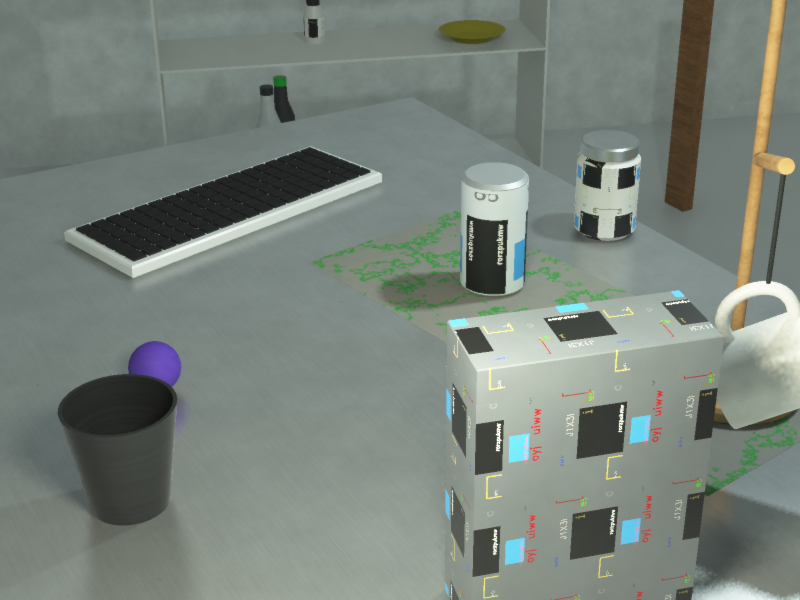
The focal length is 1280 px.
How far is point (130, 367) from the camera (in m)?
1.11
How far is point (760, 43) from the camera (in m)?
4.08
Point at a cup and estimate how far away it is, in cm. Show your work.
Location: (126, 461)
Edge pixels: (117, 375), (117, 524)
Span in pixels = 524 - 375 = 149 px
True span ≈ 11.3 cm
Depth = focal length * true span / span in pixels = 1280 * 11.3 / 149 = 97.1 cm
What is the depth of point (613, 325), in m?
0.79
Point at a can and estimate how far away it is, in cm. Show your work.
Location: (493, 229)
Edge pixels: (493, 297), (495, 162)
Span in pixels = sqrt((495 - 493)^2 + (297 - 162)^2) = 135 px
True span ≈ 13.4 cm
Depth = focal length * true span / span in pixels = 1280 * 13.4 / 135 = 127.1 cm
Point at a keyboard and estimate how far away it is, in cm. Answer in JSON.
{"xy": [220, 210], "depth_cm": 144.2}
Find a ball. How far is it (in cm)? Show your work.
Location: (156, 362)
Edge pixels: (132, 353), (180, 368)
Span in pixels = sqrt((180 - 132)^2 + (368 - 353)^2) = 50 px
True span ≈ 4.3 cm
Depth = focal length * true span / span in pixels = 1280 * 4.3 / 50 = 110.1 cm
